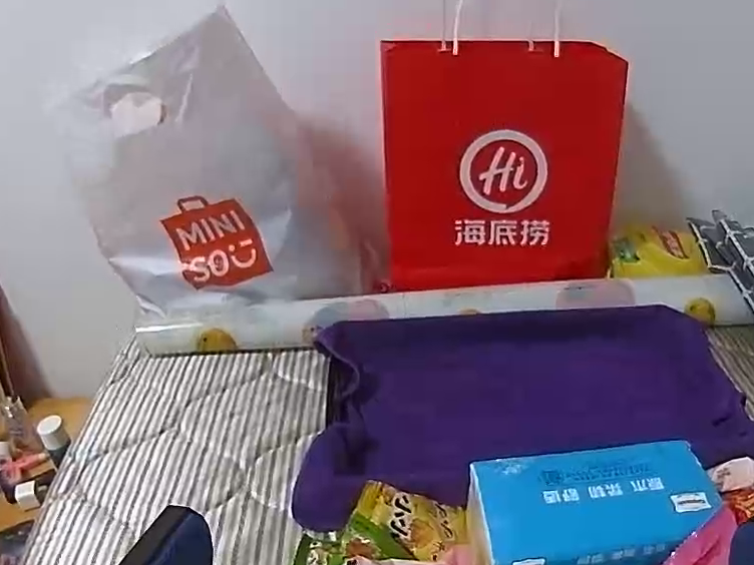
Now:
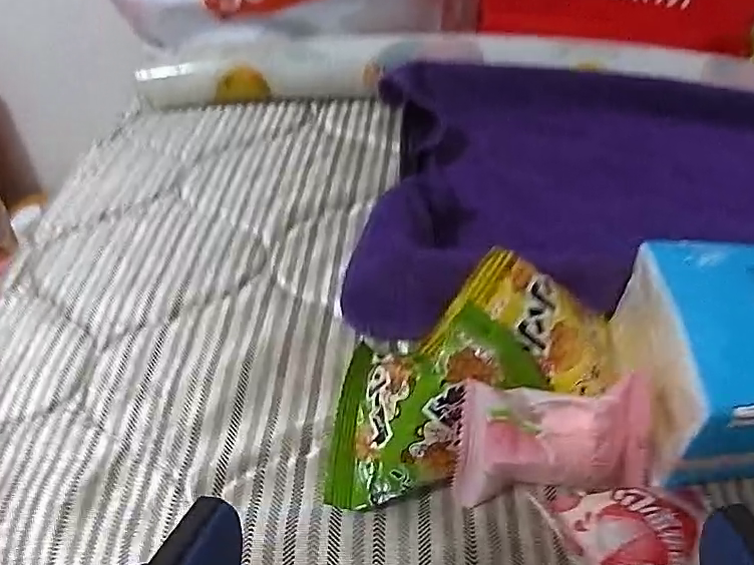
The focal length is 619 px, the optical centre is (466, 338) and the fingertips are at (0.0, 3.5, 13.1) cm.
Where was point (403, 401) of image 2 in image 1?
out of view
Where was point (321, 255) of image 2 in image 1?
[278, 476]
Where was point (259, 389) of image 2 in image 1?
out of view
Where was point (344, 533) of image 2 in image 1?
out of view
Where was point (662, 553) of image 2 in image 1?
out of view
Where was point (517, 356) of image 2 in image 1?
[389, 540]
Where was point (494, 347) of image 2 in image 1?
[373, 537]
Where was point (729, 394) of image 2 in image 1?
[508, 555]
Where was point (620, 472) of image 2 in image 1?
out of view
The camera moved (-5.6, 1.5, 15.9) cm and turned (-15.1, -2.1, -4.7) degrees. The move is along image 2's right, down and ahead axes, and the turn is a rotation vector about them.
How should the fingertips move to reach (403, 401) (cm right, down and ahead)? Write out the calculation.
In image 1: out of view, so can't triangulate
Estimated depth ~ 20.3 cm
Right of the camera = (x - centre x) * depth / focal length = (403 - 466) * 20.3 / 619 = -2.1 cm
Down from the camera = (y - centre y) * depth / focal length = (401 - 338) * 20.3 / 619 = 2.1 cm
From the fingertips = (right, down, depth) - fingertips = (-2.1, 2.1, 20.3) - (0.0, 3.5, 13.1) = (-2.1, -1.4, 7.2) cm
Between the fingers? no
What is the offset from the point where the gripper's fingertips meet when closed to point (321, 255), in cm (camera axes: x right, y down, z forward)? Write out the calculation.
In image 1: (278, 476)
Lens distortion: too large to triangulate
Estimated depth ~ 30.8 cm
Right of the camera ~ -7.4 cm
Down from the camera ~ -4.2 cm
From the fingertips = (right, down, depth) - fingertips = (-7.4, -4.2, 30.8) - (0.0, 3.5, 13.1) = (-7.4, -7.7, 17.7) cm
Between the fingers? no
